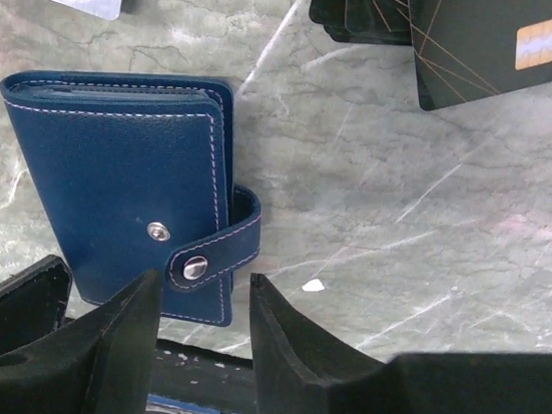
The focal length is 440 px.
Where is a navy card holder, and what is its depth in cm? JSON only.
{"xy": [124, 134], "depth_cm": 13.3}
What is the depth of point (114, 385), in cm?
8.6
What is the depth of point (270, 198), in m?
0.168
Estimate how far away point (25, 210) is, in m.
0.193
